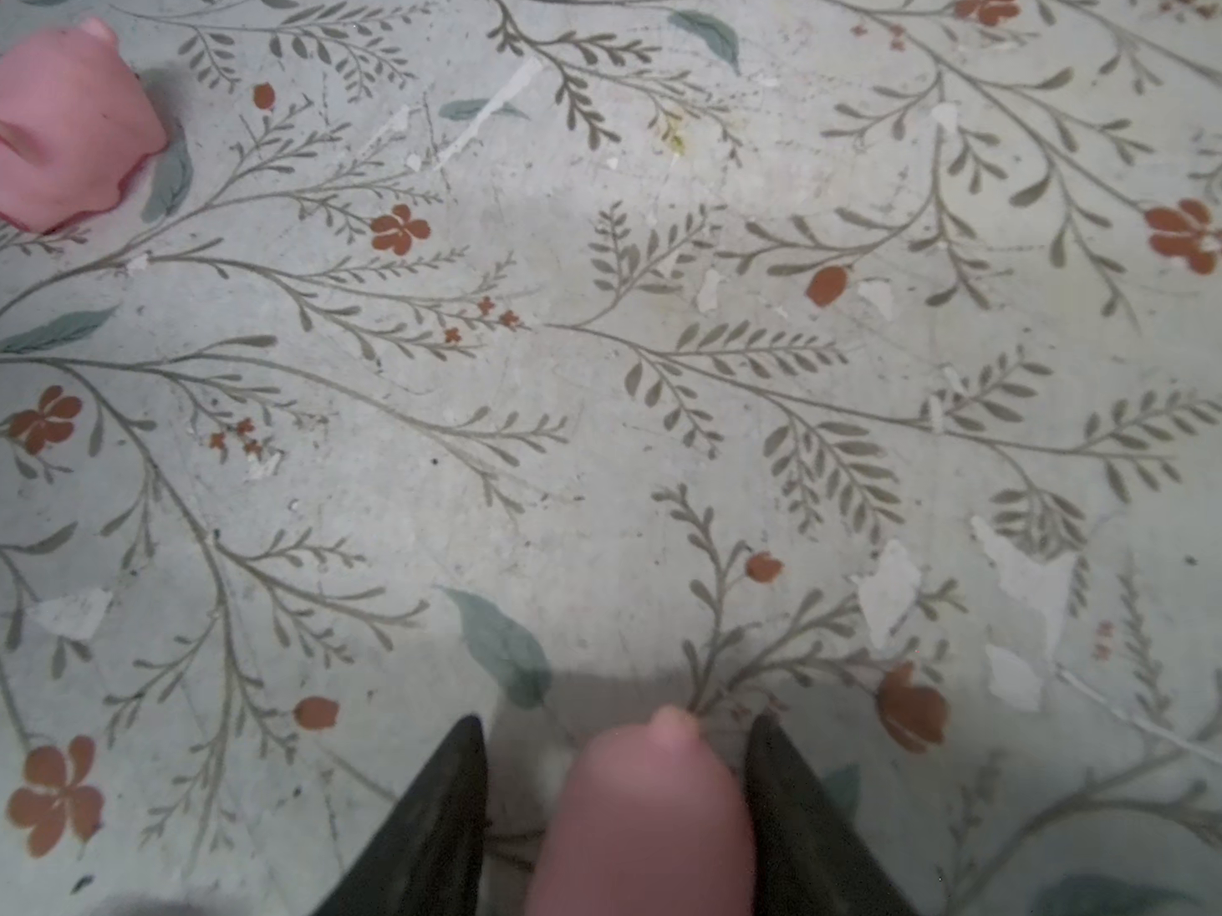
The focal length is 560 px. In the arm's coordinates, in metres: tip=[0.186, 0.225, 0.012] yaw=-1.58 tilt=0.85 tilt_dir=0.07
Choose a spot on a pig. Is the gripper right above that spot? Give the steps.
Pig: pixel (646, 832)
Going straight down, the gripper lands at: (609, 746)
Gap right in the picture ≈ 0.006 m
Gap up in the picture ≈ -0.007 m
Picture right, in the arm's axes = (cos(yaw), sin(yaw)) = (cos(-1.58), sin(-1.58)) = (-0.009, -1.000)
Picture up, in the arm's axes = (-sin(yaw), cos(yaw)) = (1.000, -0.009)
Move = gap right × picture right + gap up × picture up = 0.006 × (-0.009, -1.000) + (-0.007) × (1.000, -0.009) = (-0.007, -0.006) m
Goal = tip + move = (0.186, 0.225) + (-0.007, -0.006) = (0.179, 0.219) m
Length of the move = √((-0.007)² + (-0.006)²) = 0.009 m
Lined up (within 0.02 m)? 0.009 < 0.02, so yes
